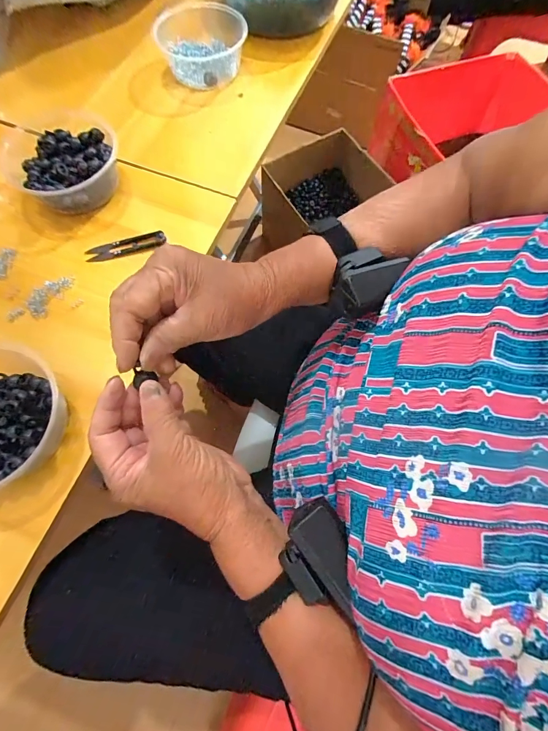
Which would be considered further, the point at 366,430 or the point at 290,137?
the point at 290,137

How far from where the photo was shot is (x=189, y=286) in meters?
0.231

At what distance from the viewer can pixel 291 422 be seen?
0.334m

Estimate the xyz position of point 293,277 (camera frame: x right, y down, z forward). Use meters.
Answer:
(0.015, -0.067, 0.261)

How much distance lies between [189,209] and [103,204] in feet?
0.370

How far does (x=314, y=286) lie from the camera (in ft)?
0.905

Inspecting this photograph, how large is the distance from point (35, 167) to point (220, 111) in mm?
288

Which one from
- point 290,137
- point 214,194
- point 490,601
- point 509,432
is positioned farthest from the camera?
point 290,137

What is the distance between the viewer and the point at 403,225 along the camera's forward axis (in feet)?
0.868

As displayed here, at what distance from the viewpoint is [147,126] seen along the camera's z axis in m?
0.546

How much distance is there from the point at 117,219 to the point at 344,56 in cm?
90.5

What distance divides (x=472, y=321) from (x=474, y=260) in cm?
4.0

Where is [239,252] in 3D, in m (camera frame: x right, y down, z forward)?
(-0.102, -0.339, 1.025)

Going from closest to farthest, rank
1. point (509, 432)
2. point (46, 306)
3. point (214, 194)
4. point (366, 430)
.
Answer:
point (509, 432) → point (366, 430) → point (46, 306) → point (214, 194)

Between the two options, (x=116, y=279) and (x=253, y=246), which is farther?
(x=253, y=246)

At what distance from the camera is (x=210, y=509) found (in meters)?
0.227

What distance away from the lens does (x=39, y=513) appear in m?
0.338

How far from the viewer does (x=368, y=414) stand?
226mm

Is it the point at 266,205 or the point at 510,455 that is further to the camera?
the point at 266,205

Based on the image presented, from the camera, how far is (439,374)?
179 mm

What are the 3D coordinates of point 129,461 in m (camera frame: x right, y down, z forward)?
(-0.103, 0.068, 0.243)

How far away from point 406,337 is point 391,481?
0.084 metres

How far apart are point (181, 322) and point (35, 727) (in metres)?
1.082
